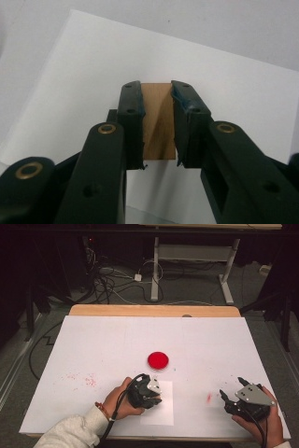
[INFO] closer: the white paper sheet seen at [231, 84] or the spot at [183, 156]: The spot at [183, 156].
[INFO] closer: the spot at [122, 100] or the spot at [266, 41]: The spot at [122, 100].
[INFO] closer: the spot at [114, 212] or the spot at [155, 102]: The spot at [114, 212].
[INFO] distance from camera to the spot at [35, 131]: 11.4 centimetres.
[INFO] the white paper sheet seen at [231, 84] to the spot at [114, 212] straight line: 10.1 centimetres.
